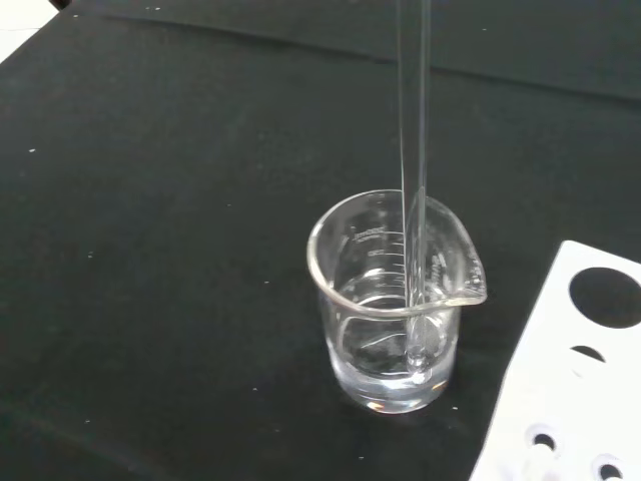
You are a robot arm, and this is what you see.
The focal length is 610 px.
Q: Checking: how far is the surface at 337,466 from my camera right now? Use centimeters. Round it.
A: 29 cm
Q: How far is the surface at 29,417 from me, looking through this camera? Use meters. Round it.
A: 0.33 m
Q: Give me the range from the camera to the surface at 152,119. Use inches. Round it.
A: 19 in
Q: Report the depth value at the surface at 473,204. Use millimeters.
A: 388 mm
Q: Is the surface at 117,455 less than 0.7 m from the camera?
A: yes
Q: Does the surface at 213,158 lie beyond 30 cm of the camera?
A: yes
